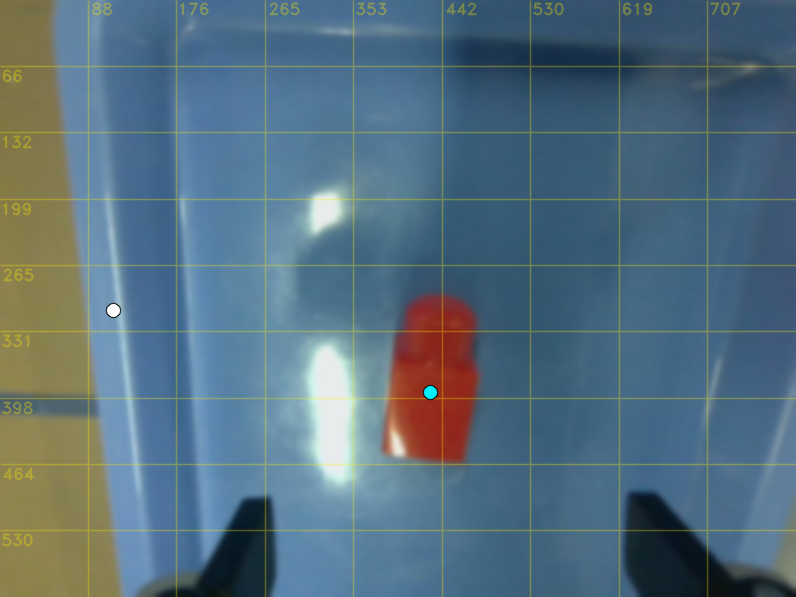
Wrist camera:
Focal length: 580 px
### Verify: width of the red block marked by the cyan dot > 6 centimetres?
Nope.

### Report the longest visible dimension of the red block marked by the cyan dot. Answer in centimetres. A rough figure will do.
6

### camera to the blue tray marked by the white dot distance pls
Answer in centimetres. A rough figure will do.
20

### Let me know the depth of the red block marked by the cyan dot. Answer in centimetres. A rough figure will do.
20

